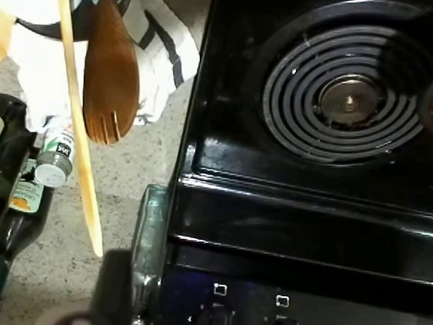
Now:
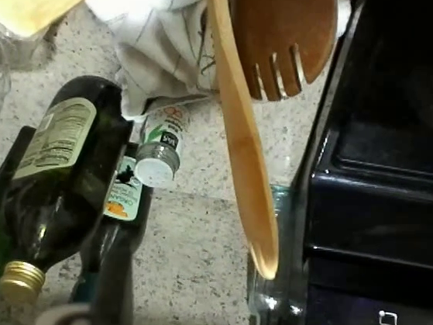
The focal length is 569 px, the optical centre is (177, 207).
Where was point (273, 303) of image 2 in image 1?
[147, 279]
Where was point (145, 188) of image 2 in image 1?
[45, 187]
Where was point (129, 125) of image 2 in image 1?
[33, 135]
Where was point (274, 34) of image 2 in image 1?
[103, 102]
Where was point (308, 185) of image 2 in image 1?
[176, 187]
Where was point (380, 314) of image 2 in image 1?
[215, 286]
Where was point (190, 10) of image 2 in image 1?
hidden
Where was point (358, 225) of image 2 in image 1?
[210, 219]
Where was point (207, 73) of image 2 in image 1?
hidden
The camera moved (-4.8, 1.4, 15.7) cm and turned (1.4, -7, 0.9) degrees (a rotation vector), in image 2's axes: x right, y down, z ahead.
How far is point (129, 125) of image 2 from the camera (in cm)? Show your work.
Same point in image 1: (33, 135)
Lens distortion: small
Corrected for the turn = (33, 135) rotated by (-1.4, 7, -0.9) degrees = (104, 152)
Disparity in y = 152 − 125 = 27 px
Pixels from centre = 152 − 207 = -55 px
Depth = (focal length × move down − pixels from centre × move ahead) / disparity = (569 × 1.4 − (-55) × 15.7) / 27 = (796.6 − (-863.5)) / 27 = 1660.1 / 27 = 61.5 cm
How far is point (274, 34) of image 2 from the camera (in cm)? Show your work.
Same point in image 1: (103, 102)
Lens distortion: small
Corrected for the turn = (103, 102) rotated by (-1.4, 7, -0.9) degrees = (172, 118)
Disparity in x = 172 − 274 = -102 px
Pixels from centre = 172 − 177 = -5 px
Depth = (focal length × move right − pixels from centre × move ahead) / disparity = (569 × (-4.8) − (-5) × 15.7) / (-102) = (-2731.2 − (-78.5)) / (-102) = -2652.7 / (-102) = 26.0 cm
